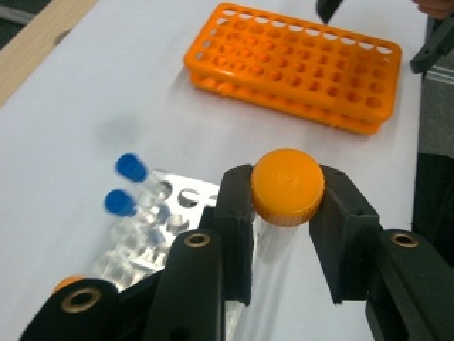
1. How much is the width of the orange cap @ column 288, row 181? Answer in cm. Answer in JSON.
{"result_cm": 2.2}
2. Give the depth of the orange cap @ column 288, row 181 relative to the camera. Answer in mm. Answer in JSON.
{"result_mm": 93}
